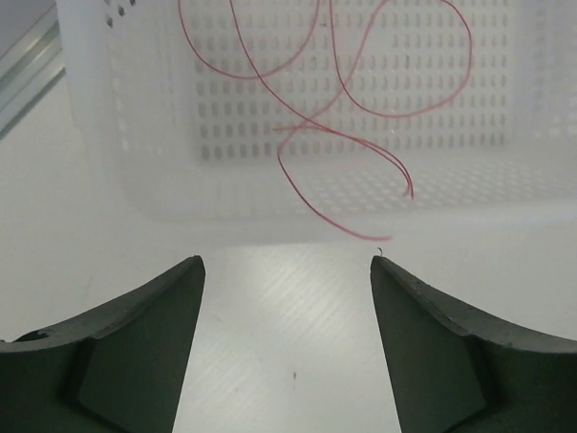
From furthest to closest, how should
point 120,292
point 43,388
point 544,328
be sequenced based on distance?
point 544,328 > point 120,292 > point 43,388

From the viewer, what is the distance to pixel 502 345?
0.207 feet

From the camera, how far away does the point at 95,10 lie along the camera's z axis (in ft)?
0.589

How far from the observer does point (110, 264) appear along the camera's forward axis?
287mm

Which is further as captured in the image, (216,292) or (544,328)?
(544,328)

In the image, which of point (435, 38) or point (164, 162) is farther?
point (435, 38)

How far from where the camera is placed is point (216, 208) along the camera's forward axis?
20.8 cm

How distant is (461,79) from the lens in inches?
11.87

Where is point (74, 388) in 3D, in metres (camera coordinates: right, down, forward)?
(-0.036, 0.029, 0.062)

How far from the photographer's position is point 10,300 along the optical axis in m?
0.282

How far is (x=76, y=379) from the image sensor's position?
6.3 cm

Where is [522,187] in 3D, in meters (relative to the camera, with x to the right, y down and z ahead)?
(0.158, -0.019, 0.252)

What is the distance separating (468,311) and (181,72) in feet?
0.836

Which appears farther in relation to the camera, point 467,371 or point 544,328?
point 544,328

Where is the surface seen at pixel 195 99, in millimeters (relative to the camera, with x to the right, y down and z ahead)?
(-69, -86, 278)

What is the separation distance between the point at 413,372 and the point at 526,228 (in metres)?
0.297

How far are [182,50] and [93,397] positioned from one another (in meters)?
0.259

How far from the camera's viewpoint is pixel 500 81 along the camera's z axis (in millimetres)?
306

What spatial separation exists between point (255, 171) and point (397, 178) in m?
0.108

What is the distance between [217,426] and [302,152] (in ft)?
0.785

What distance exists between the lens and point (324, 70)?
0.287m

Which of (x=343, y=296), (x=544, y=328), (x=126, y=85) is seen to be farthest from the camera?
(x=544, y=328)

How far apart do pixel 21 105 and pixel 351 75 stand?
24.9cm
